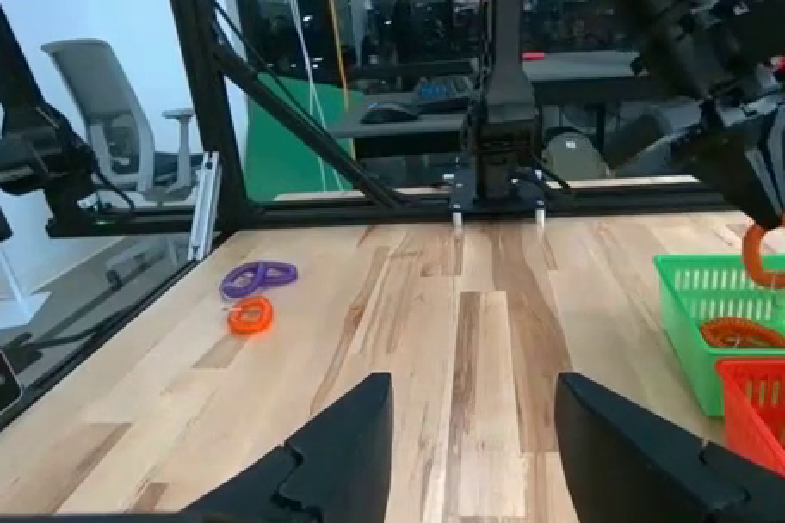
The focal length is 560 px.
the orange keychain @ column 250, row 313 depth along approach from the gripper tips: 0.390 m.
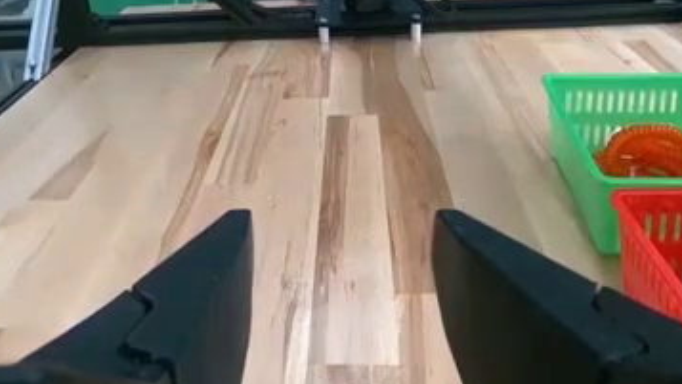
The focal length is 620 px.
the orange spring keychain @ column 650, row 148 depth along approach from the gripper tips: 0.269 m.
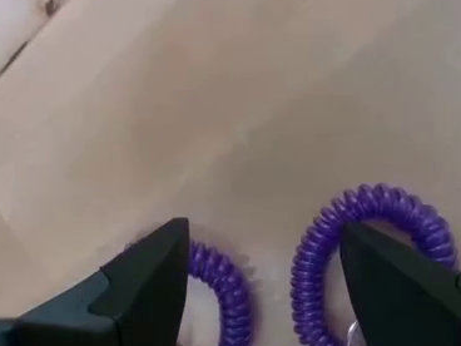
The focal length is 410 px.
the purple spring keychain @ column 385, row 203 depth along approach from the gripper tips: 0.006 m.
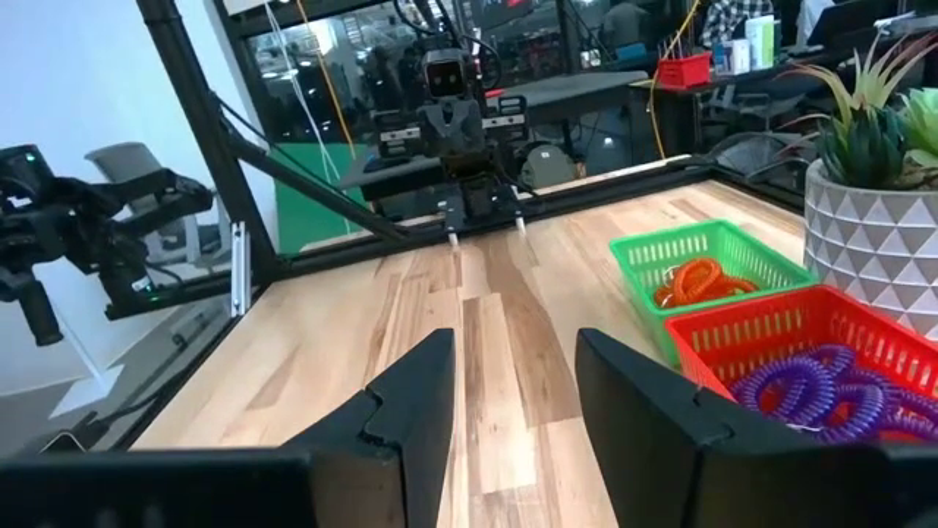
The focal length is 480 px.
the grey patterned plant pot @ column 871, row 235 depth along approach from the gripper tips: 0.168 m.
